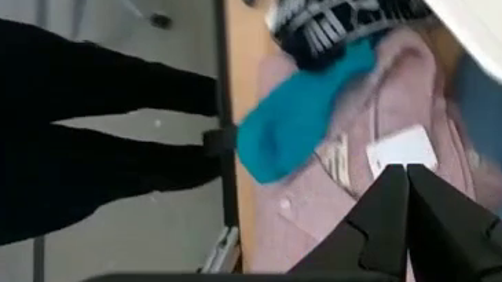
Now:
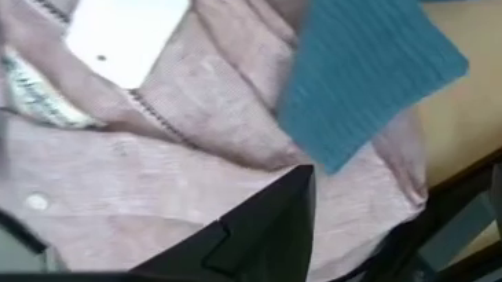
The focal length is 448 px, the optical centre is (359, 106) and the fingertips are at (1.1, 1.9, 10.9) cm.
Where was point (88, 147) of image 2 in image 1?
[336, 197]
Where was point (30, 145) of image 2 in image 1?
[314, 178]
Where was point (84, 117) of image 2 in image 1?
[347, 182]
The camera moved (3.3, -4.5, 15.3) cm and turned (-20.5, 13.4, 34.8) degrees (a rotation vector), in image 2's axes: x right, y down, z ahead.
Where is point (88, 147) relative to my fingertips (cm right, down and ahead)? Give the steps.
Same point in image 1: (336, 197)
Lens distortion: small
With the camera's turn undone = (336, 197) rotated by (20.5, -13.4, -34.8) degrees = (244, 73)
Shift in x = 244 - 88 = 156 px
Pixels from centre = 244 - 359 = -115 px
Depth = (focal length × move right - pixels from centre × move ahead) / shift = (448 × 3.3 - (-115) × 15.3) / 156 = (1478.4 - (-1759.5)) / 156 = 3237.9 / 156 = 20.8 cm
Right of the camera = (x - centre x) × depth / focal length = (88 - 359) × 20.8 / 448 = -12.6 cm
Down from the camera = (y - centre y) × depth / focal length = (147 - 106) × 20.8 / 448 = 1.9 cm
From the fingertips = (right, down, depth) - fingertips = (-12.6, 1.9, 20.8) - (1.1, 1.9, 10.9) = (-13.7, 0.0, 9.9) cm
Would the fingertips close on that exact spot? no
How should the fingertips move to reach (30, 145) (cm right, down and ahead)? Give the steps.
Same point in image 1: (314, 178)
Lens distortion: small
With the camera's turn undone = (314, 178) rotated by (20.5, -13.4, -34.8) degrees = (213, 71)
Shift in x = 213 - 30 = 183 px
Pixels from centre = 213 - 359 = -146 px
Depth = (focal length × move right - pixels from centre × move ahead) / shift = (448 × 3.3 - (-146) × 15.3) / 183 = (1478.4 - (-2233.8)) / 183 = 3712.2 / 183 = 20.3 cm
Right of the camera ≈ -15.1 cm
Down from the camera ≈ 1.8 cm
From the fingertips = (right, down, depth) - fingertips = (-15.1, 1.8, 20.3) - (1.1, 1.9, 10.9) = (-16.2, -0.1, 9.4) cm
Would the fingertips close on that exact spot? no
